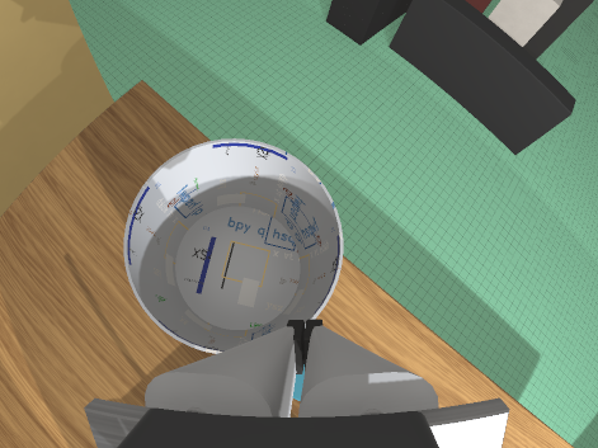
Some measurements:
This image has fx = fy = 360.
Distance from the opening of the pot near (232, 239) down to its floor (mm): 89 millimeters
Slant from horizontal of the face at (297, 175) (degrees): 88 deg
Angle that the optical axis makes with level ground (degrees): 72 deg
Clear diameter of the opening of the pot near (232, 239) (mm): 122 millimeters
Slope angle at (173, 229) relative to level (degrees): 79 deg
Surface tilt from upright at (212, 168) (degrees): 4 deg
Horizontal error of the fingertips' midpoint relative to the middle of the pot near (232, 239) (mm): 60 millimeters
